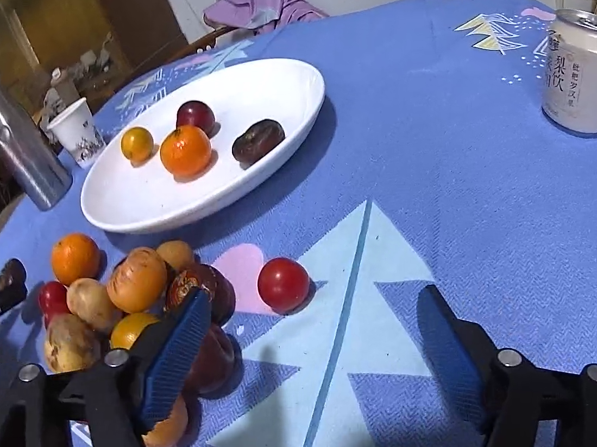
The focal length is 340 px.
**Question:** To shove the white oval dish at 121,197 toward the middle of the image, which side of it do you press on, right or left?
**Answer:** left

**Question:** Swinging the camera left or right would put the white oval dish at 121,197 farther from the centre of view. Which is it?
**Answer:** right

